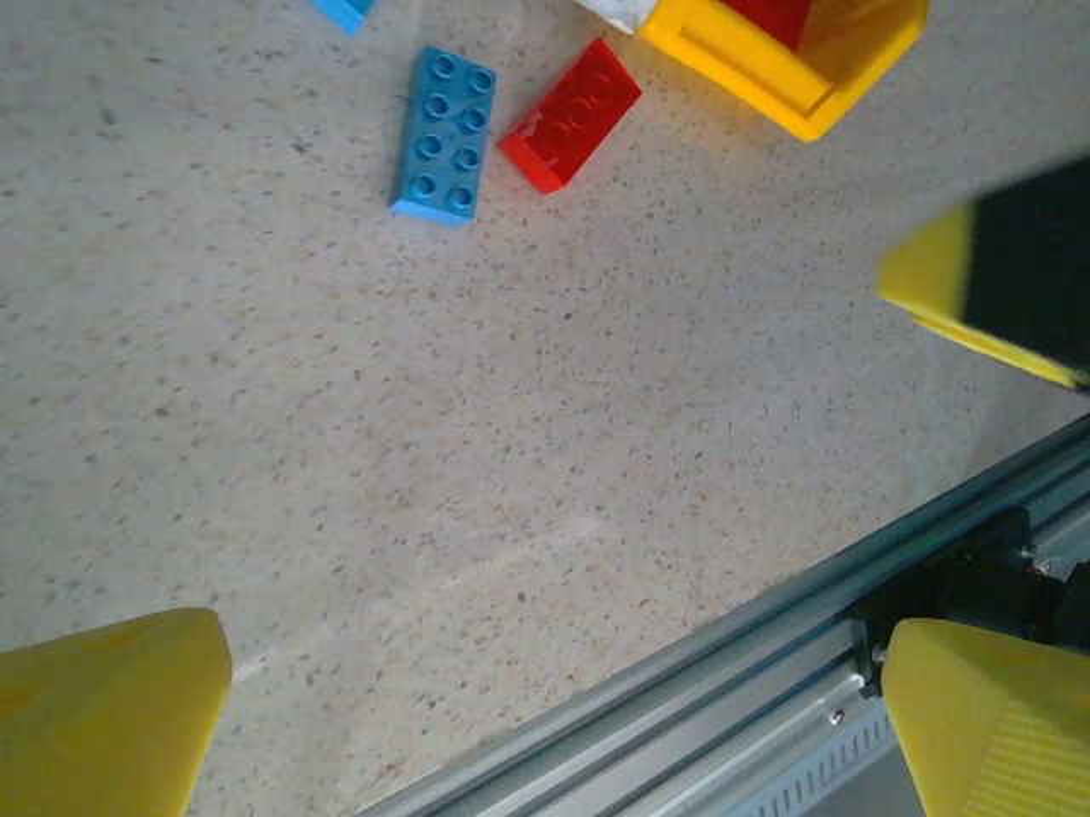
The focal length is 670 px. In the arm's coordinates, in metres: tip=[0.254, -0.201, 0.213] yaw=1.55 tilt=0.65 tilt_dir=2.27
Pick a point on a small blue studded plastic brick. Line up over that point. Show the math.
Small blue studded plastic brick: pixel (445, 135)
Spot straight below the gripper: (310, 464)
Offset right in the picture ≈ 0.050 m
Offset up in the picture ≈ 0.133 m
Picture right, in the arm's axes = (cos(yaw), sin(yaw)) = (cos(1.55), sin(1.55)) = (0.021, 1.000)
Picture up, in the arm's axes = (-sin(yaw), cos(yaw)) = (-1.000, 0.021)
Move = offset right × picture right + offset up × picture up = 0.050 × (0.021, 1.000) + 0.133 × (-1.000, 0.021) = (-0.132, 0.053) m
Goal = tip + move = (0.254, -0.201) + (-0.132, 0.053) = (0.122, -0.148) m
Length of the move = √((-0.132)² + 0.053²) = 0.142 m
Lined up before the move (within 0.02 m)? 0.142 ≥ 0.02, so no
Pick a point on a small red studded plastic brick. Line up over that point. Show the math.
Small red studded plastic brick: pixel (554, 140)
Spot straight below the gripper: (310, 464)
Offset right in the picture ≈ 0.099 m
Offset up in the picture ≈ 0.138 m
Picture right, in the arm's axes = (cos(yaw), sin(yaw)) = (cos(1.55), sin(1.55)) = (0.021, 1.000)
Picture up, in the arm's axes = (-sin(yaw), cos(yaw)) = (-1.000, 0.021)
Move = offset right × picture right + offset up × picture up = 0.099 × (0.021, 1.000) + 0.138 × (-1.000, 0.021) = (-0.136, 0.102) m
Goal = tip + move = (0.254, -0.201) + (-0.136, 0.102) = (0.118, -0.099) m
Length of the move = √((-0.136)² + 0.102²) = 0.170 m
Lined up before the move (within 0.02 m)? 0.170 ≥ 0.02, so no
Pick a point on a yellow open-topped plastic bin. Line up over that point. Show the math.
Yellow open-topped plastic bin: pixel (808, 85)
Spot straight below the gripper: (310, 464)
Offset right in the picture ≈ 0.232 m
Offset up in the picture ≈ 0.180 m
Picture right, in the arm's axes = (cos(yaw), sin(yaw)) = (cos(1.55), sin(1.55)) = (0.021, 1.000)
Picture up, in the arm's axes = (-sin(yaw), cos(yaw)) = (-1.000, 0.021)
Move = offset right × picture right + offset up × picture up = 0.232 × (0.021, 1.000) + 0.180 × (-1.000, 0.021) = (-0.175, 0.236) m
Goal = tip + move = (0.254, -0.201) + (-0.175, 0.236) = (0.079, 0.035) m
Length of the move = √((-0.175)² + 0.236²) = 0.294 m
Lined up before the move (within 0.02 m)? 0.294 ≥ 0.02, so no
